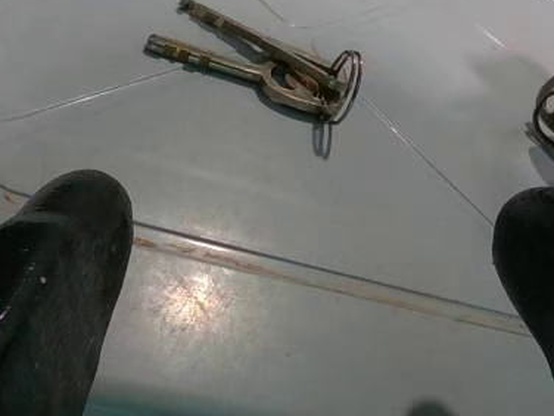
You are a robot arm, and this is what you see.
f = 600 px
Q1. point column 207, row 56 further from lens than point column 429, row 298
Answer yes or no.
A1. yes

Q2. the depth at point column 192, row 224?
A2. 12.5 centimeters

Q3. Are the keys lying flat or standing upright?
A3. Lying flat

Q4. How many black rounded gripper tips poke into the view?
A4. Two black rounded tips are in view.

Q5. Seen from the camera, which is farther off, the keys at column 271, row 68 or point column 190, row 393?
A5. the keys at column 271, row 68

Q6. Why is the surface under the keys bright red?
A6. The surface isn't red; it is a pale greyish white.

